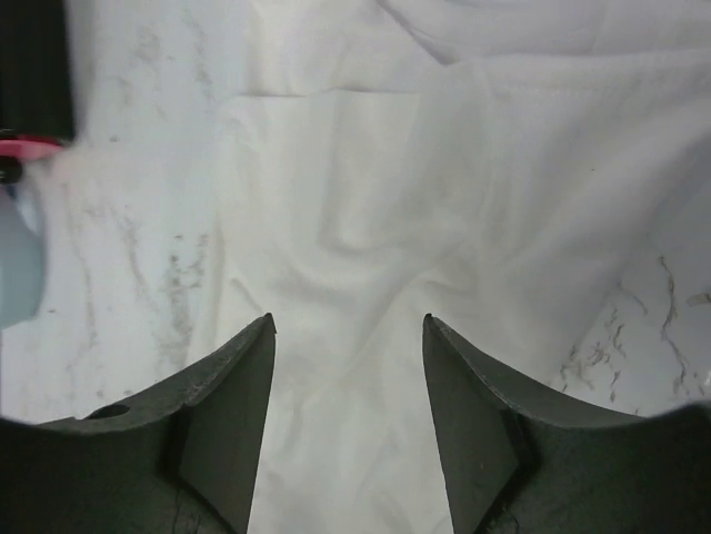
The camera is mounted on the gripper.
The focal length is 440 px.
Query: How far are the pincers' tips from the white cloth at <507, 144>? (in cm) Answer in a sentence.
Result: It measures 10.3 cm.
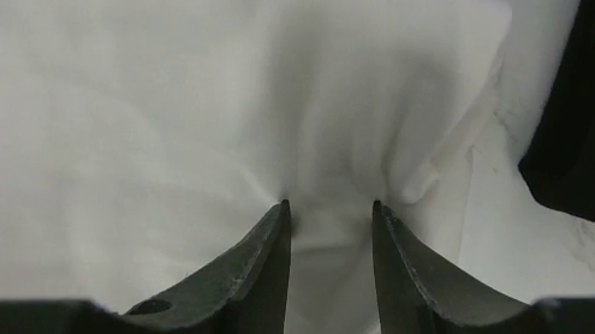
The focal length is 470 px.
Query: How far are the pincers' tips from the cloth at <164, 81>? (in cm) Answer in a sentence.
Result: It measures 6.9 cm.
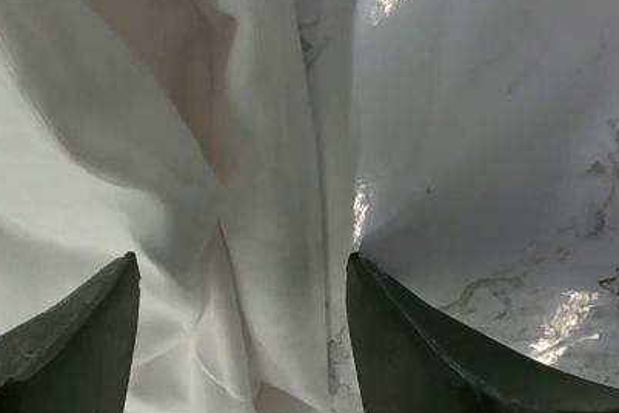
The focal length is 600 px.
Query: How far are the pincers' tips from the cloth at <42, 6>? (in cm) Answer in a sentence.
Result: It measures 7.8 cm.
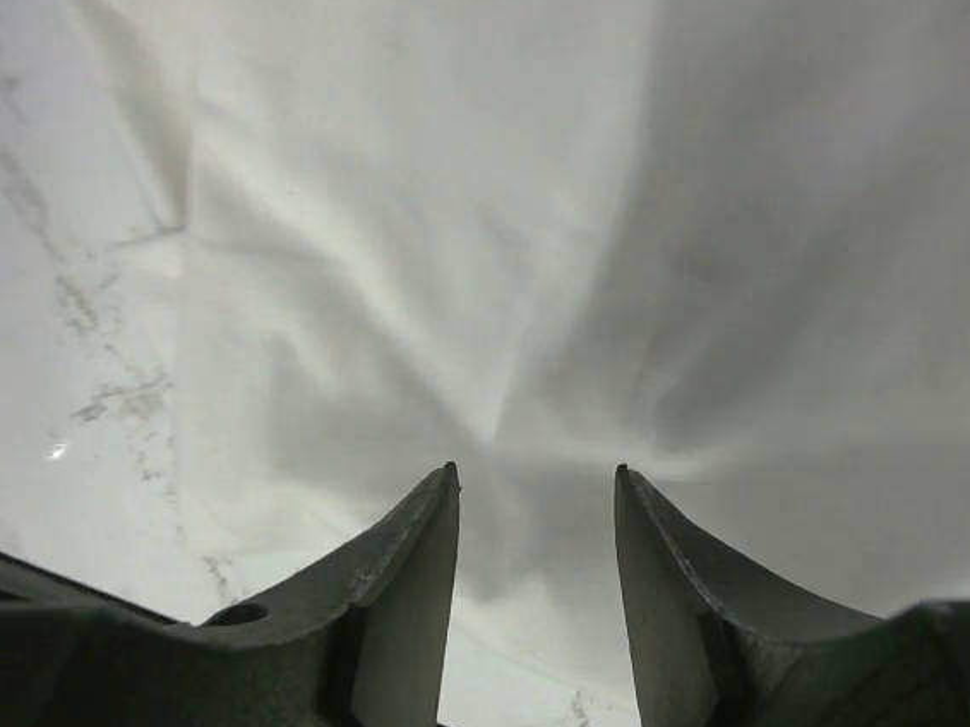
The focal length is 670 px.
Query: How far are the pincers' tips from the cloth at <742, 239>? (in cm) Answer in a sentence.
Result: It measures 7.1 cm.
